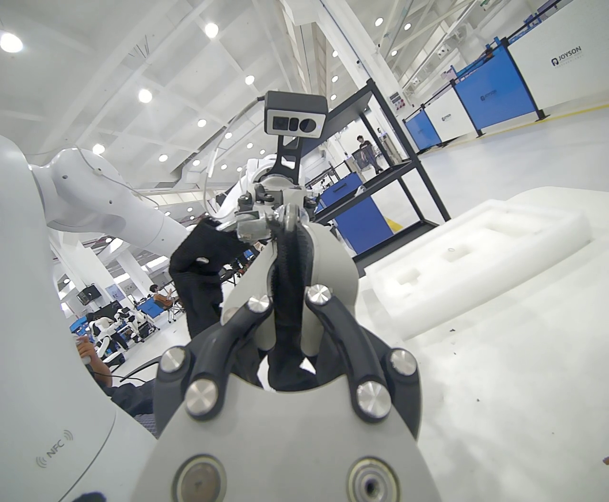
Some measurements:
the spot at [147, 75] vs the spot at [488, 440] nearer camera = spot at [488, 440]
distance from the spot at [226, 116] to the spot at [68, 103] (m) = 3.08
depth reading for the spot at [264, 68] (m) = 4.79
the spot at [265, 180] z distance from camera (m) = 0.28
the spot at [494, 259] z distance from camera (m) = 0.30
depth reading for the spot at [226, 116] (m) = 5.45
